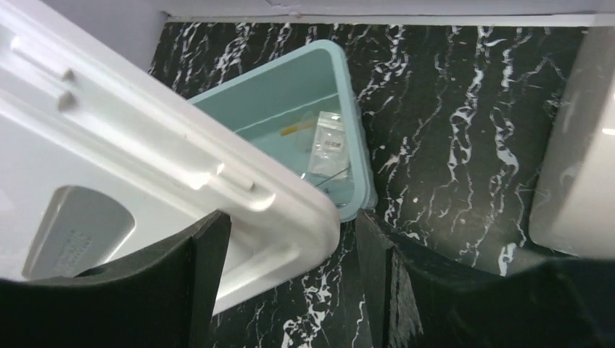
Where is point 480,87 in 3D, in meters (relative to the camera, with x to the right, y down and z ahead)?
(0.229, -0.120, 0.415)

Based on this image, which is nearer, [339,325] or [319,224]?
[319,224]

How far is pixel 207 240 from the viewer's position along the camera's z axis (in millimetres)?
109

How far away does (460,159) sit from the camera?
16.13 inches

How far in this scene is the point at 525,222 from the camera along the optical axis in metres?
0.36

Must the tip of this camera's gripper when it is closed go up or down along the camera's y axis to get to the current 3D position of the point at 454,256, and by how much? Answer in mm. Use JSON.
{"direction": "down", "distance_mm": 82}

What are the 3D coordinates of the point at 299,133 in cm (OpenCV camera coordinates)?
(-1.5, -7.4, 52.7)

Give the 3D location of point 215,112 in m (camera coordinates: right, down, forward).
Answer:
(-0.141, -0.099, 0.476)

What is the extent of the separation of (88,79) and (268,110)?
0.40 m

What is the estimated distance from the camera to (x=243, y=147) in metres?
0.13

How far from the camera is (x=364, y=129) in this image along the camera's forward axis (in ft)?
1.57

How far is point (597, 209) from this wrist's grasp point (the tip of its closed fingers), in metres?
0.17

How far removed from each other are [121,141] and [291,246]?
87 mm

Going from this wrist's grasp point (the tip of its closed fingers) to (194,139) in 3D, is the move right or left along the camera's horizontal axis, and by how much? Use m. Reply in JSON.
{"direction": "left", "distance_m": 0.034}

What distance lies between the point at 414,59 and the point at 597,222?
349mm

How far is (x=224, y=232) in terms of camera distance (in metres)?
0.13

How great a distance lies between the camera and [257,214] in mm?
136

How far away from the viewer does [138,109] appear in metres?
0.11

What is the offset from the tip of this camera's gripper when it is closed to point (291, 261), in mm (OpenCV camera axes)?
(0, 25, 10)

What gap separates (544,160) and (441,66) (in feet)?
0.61

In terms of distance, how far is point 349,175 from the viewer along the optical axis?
46.8 cm

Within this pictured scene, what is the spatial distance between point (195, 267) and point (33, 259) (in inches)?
5.16

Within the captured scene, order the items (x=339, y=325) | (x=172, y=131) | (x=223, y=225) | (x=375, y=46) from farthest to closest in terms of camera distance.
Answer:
1. (x=375, y=46)
2. (x=339, y=325)
3. (x=223, y=225)
4. (x=172, y=131)

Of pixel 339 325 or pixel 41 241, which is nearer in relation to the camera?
pixel 41 241

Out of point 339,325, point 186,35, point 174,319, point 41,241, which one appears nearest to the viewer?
point 174,319

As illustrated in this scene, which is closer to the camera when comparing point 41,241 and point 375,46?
point 41,241

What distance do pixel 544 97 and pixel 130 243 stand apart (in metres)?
0.46
